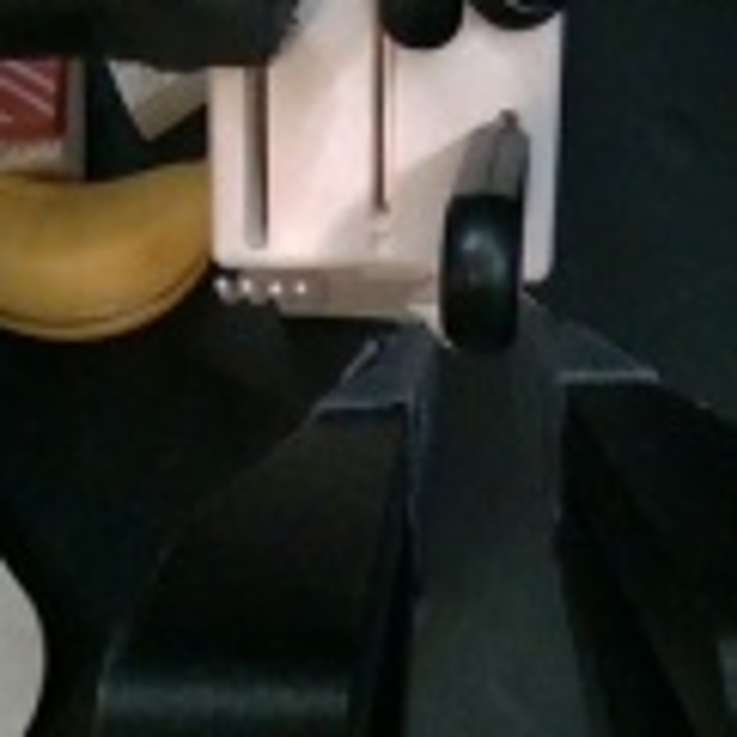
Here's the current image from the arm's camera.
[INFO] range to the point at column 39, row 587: 0.290 meters
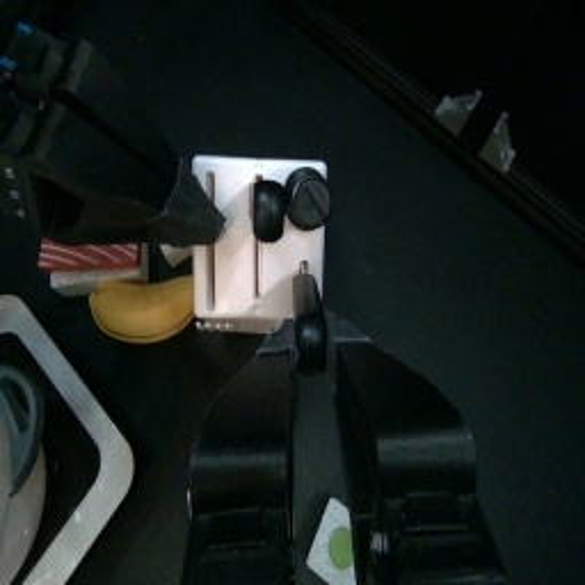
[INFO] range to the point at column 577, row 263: 0.312 meters
